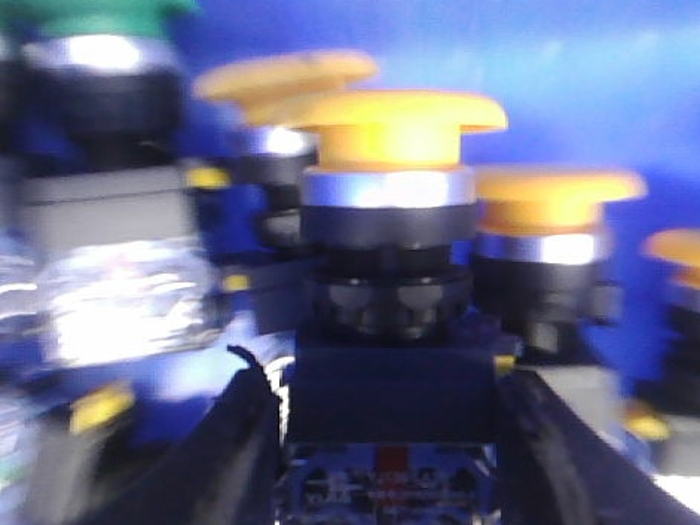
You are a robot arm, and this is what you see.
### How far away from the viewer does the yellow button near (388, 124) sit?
11.5 cm.

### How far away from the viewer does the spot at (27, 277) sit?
17.4 cm.

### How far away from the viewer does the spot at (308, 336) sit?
12.5 cm.

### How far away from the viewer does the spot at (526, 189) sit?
15.9 cm.

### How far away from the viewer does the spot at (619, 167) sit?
19.1 cm.

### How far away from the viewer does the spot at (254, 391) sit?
11.5 cm.

